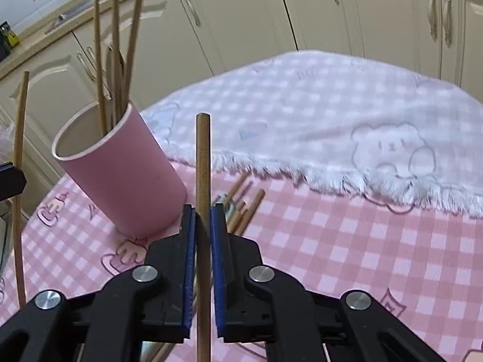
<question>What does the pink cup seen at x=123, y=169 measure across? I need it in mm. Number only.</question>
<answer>74</answer>
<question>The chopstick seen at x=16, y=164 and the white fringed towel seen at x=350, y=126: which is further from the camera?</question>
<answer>white fringed towel</answer>
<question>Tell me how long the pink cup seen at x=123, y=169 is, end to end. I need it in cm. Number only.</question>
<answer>13.5</answer>
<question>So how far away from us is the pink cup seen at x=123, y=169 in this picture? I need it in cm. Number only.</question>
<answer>23.4</answer>
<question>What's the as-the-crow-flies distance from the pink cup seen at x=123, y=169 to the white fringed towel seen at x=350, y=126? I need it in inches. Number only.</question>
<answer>8.3</answer>
